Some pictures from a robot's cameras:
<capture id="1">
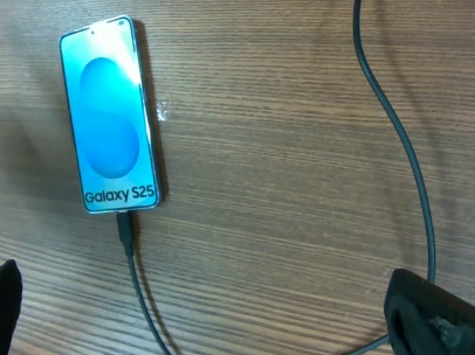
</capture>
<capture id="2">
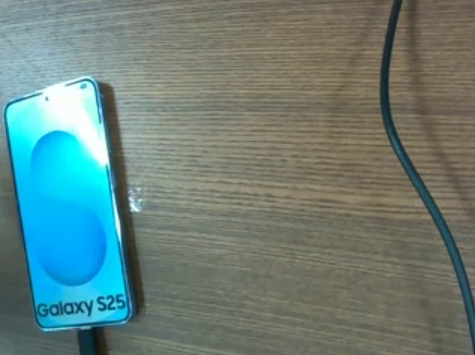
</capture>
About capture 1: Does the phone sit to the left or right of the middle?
Left
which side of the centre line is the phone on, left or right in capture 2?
Left
